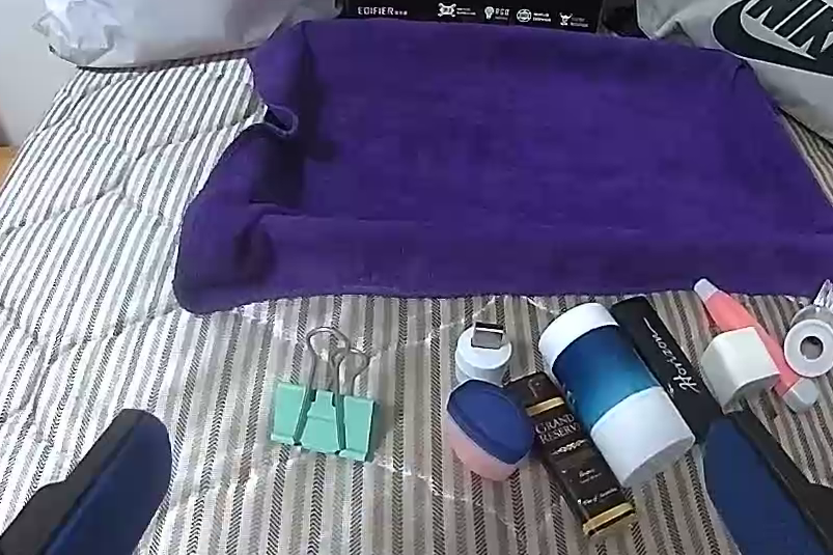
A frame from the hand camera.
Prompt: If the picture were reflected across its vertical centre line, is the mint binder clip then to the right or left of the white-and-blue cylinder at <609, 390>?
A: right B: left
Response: A: right

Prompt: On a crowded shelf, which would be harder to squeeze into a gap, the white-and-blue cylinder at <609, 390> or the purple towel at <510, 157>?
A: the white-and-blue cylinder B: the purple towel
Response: B: the purple towel

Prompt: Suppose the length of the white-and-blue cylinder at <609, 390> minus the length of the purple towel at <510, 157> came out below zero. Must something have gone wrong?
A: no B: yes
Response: A: no

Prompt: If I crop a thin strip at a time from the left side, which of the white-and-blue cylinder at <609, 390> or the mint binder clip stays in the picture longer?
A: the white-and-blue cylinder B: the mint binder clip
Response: A: the white-and-blue cylinder

